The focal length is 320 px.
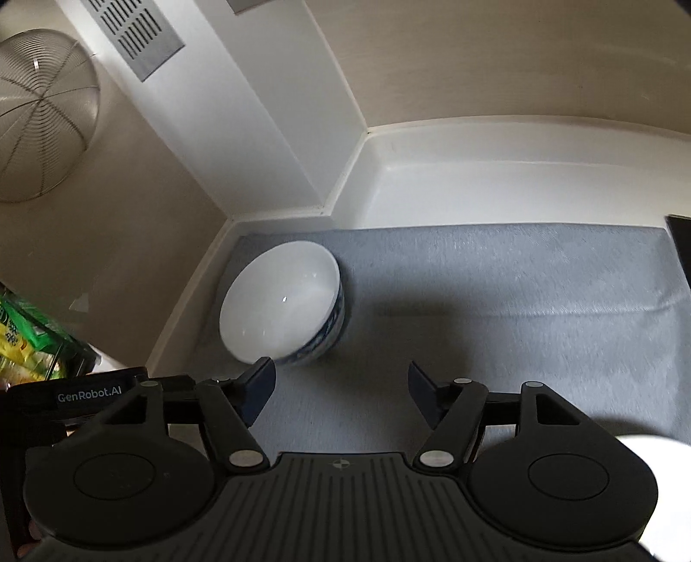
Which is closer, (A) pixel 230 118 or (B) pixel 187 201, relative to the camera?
(A) pixel 230 118

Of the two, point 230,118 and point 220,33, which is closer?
point 220,33

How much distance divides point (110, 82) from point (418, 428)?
42.8cm

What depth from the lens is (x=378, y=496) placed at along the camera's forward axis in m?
0.047

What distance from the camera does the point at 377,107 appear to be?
34.8cm

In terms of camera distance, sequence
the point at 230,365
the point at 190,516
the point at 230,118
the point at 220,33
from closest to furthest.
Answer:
the point at 190,516, the point at 220,33, the point at 230,118, the point at 230,365

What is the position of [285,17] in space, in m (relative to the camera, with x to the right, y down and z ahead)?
(-0.056, -0.267, 0.227)

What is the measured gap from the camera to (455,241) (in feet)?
0.927

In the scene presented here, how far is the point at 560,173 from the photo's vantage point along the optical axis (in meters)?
0.285

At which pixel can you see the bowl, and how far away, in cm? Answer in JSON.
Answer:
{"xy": [281, 309], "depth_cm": 31.2}

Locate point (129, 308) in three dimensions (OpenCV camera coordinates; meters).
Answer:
(-0.223, 0.020, 0.281)

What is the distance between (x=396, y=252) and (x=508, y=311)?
0.119 meters

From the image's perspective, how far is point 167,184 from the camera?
0.305 metres

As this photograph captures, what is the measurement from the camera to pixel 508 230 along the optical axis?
262 millimetres

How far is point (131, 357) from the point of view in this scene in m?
0.284

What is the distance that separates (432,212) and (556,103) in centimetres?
20.0

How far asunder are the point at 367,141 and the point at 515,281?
9.85 inches

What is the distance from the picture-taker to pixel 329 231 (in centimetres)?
33.6
